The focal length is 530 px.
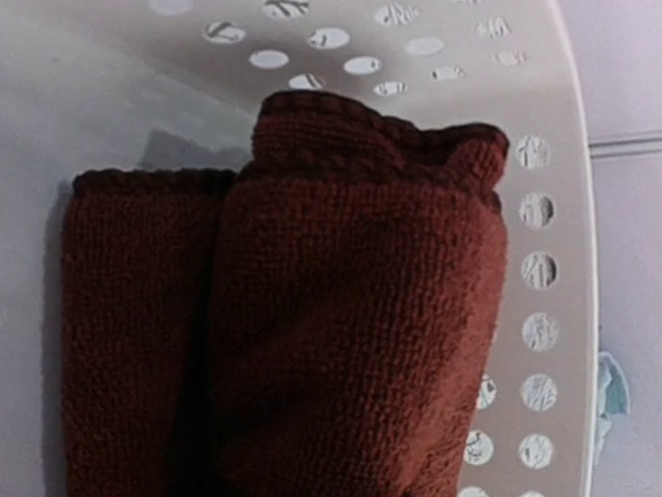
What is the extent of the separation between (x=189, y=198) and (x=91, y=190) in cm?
1.8

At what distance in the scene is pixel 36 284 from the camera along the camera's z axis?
3.42 inches

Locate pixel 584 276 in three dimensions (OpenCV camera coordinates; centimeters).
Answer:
(5.6, 0.6, 10.8)

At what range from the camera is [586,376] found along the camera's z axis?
0.10 m

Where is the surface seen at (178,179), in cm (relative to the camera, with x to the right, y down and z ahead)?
(-2.6, -1.2, 8.9)

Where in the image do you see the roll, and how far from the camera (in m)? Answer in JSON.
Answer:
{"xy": [360, 352], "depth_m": 0.073}

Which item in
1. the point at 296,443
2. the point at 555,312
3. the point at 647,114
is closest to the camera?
the point at 296,443

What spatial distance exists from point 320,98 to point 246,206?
2.4cm

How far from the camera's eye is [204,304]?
0.281 feet

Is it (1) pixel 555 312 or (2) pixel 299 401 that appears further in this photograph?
(1) pixel 555 312

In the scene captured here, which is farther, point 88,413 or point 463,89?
point 463,89

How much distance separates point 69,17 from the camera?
8.9cm

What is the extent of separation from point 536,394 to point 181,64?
0.359 ft

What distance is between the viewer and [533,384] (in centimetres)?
11.2

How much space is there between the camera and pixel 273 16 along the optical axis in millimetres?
96

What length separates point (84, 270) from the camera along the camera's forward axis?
0.266ft

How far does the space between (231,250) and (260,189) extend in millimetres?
11

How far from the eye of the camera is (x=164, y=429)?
80 mm
